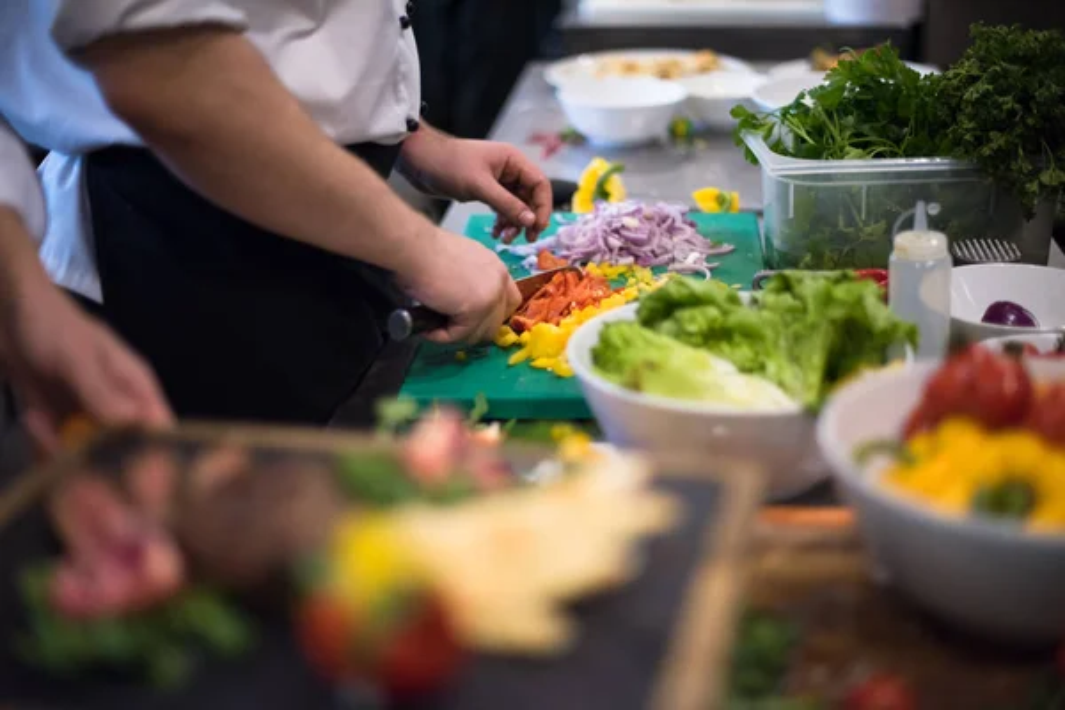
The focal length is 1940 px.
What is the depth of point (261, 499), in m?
1.08
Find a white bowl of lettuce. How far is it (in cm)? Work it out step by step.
Pixel: (733, 370)
Opposite edges: (584, 387), (911, 341)
Size in pixels = √((911 − 584)² + (387 − 341)²) = 330 px
Actual size ≈ 23.5 cm
Depth = focal length × actual size / size in pixels = 1940 × 23.5 / 330 = 138.2 cm
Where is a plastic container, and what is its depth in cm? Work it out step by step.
Pixel: (868, 208)
Opposite edges: (765, 208), (1017, 208)
Size in pixels = 1017 − 765 = 252 px
Actual size ≈ 22.8 cm
Depth = focal length × actual size / size in pixels = 1940 × 22.8 / 252 = 175.5 cm
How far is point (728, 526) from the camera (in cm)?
108.1
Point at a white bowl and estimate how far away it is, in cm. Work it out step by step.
Pixel: (696, 421)
Opposite edges: (570, 364), (826, 474)
Size in pixels = √((826 − 570)² + (474 − 364)²) = 279 px
Actual size ≈ 19.2 cm
Depth = focal length × actual size / size in pixels = 1940 × 19.2 / 279 = 133.5 cm
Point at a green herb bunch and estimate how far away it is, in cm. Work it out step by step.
Pixel: (852, 114)
Opposite edges: (735, 134), (932, 102)
Size in pixels = √((932 − 735)² + (134 − 102)²) = 200 px
Actual size ≈ 18.7 cm
Depth = focal length × actual size / size in pixels = 1940 × 18.7 / 200 = 181.4 cm
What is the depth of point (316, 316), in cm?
170.1
